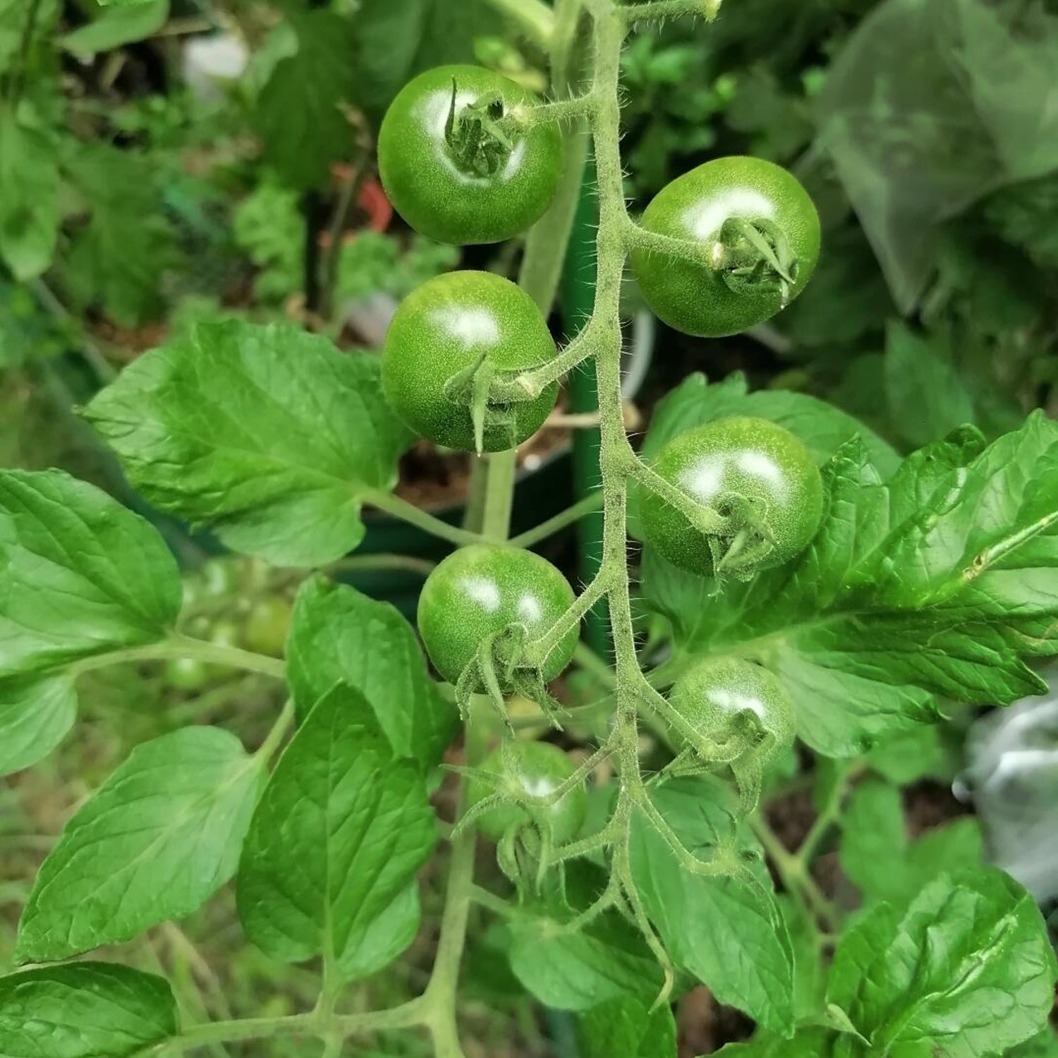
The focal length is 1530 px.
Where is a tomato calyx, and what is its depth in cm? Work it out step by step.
Location: (506, 676)
Endpoints: (474, 656), (564, 712)
Span in the image = √((564 − 474)² + (712 − 656)²) = 106 px
True span ≈ 1.4 cm
Depth = focal length × true span / span in the image = 1530 × 1.4 / 106 = 20.2 cm
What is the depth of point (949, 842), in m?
0.374
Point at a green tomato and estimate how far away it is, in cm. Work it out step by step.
Location: (729, 245)
Endpoints: (661, 319), (791, 175)
Span in the image = √((791 − 661)² + (319 − 175)²) = 194 px
True span ≈ 2.7 cm
Depth = focal length × true span / span in the image = 1530 × 2.7 / 194 = 21.3 cm
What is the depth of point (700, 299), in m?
0.214
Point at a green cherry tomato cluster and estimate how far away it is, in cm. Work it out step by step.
Location: (499, 338)
Endpoints: (525, 91), (582, 821)
Span in the image = √((582 − 525)² + (821 − 91)²) = 732 px
True span ≈ 10.4 cm
Depth = focal length × true span / span in the image = 1530 × 10.4 / 732 = 21.7 cm
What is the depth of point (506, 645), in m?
0.205
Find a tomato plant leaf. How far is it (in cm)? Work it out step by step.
Location: (256, 438)
Endpoints: (101, 393), (396, 476)
Span in the image = √((396 − 101)² + (476 − 393)²) = 306 px
True span ≈ 5.5 cm
Depth = focal length × true span / span in the image = 1530 × 5.5 / 306 = 27.5 cm
